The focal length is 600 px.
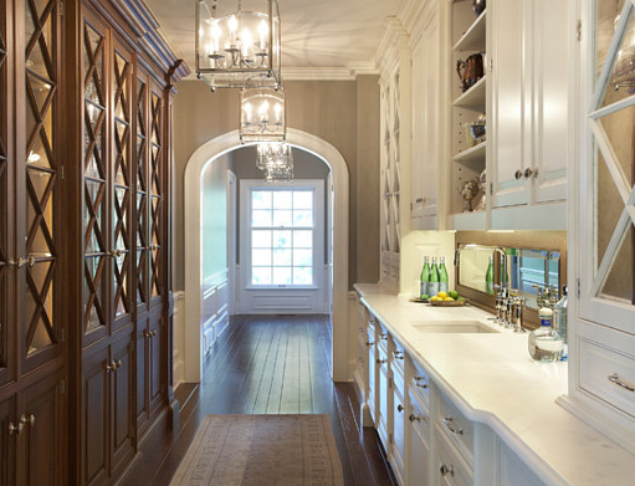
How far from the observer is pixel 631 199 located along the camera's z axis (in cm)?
128

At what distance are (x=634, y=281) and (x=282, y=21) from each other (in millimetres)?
3624

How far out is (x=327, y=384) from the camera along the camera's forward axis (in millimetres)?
5639

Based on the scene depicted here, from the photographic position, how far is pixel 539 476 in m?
1.20

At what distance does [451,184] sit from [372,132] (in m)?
2.31

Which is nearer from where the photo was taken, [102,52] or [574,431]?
[574,431]

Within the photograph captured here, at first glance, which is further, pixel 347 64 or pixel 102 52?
pixel 347 64

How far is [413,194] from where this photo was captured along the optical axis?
14.3 ft

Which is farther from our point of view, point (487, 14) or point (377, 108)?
point (377, 108)

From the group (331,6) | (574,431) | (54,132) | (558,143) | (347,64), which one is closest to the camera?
(574,431)

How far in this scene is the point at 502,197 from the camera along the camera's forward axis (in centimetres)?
255

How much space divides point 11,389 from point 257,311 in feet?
27.6

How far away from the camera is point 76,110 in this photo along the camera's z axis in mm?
2530

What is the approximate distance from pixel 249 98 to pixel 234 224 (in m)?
6.59

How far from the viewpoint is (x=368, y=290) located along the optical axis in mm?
5009

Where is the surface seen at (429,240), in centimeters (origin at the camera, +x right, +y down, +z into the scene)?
(82, -2, 441)

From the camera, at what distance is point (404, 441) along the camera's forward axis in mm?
2959

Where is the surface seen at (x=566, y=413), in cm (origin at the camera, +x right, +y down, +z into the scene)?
(64, 44, 156)

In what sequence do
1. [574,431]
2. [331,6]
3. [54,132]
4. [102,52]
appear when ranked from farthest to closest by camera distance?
1. [331,6]
2. [102,52]
3. [54,132]
4. [574,431]

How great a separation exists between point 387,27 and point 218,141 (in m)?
1.98

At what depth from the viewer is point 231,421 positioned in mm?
4528

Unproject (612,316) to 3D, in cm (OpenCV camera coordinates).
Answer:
(67, 17, 139)

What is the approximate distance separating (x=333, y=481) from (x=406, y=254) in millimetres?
1735
